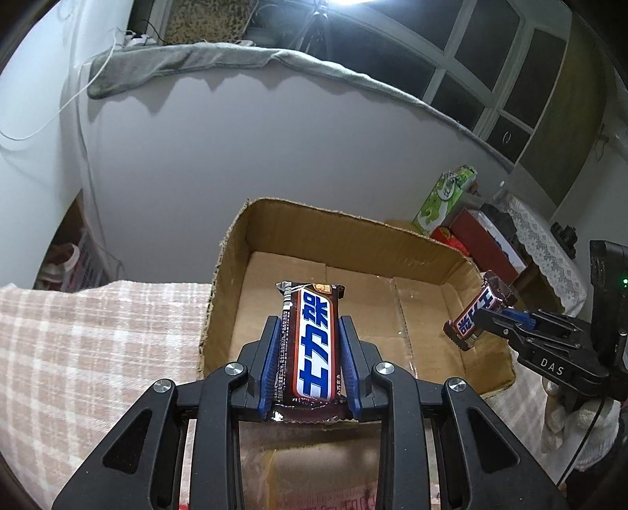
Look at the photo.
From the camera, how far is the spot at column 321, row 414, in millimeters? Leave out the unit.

84

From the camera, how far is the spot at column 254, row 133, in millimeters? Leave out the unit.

480

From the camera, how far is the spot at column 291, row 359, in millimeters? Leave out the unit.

97

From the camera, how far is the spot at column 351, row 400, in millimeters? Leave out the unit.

73

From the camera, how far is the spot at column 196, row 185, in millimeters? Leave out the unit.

527

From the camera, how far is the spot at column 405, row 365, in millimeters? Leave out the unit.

197

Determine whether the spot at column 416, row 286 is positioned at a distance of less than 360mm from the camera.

Yes.

